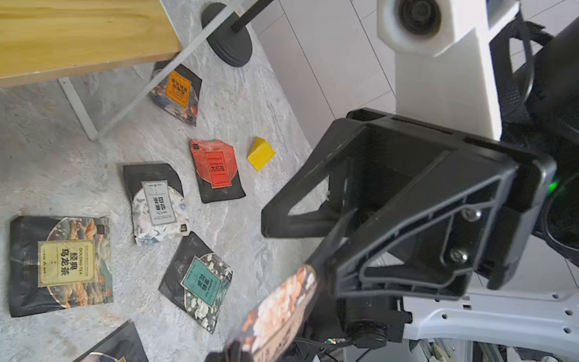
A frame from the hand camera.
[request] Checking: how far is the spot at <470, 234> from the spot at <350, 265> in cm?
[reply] 6.2 centimeters
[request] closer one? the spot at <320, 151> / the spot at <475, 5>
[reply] the spot at <475, 5>
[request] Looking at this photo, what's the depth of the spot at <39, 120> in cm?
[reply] 29.1 centimeters
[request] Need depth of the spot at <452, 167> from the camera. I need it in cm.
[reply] 15.8 centimeters
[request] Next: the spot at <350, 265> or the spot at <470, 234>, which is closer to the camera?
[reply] the spot at <350, 265>
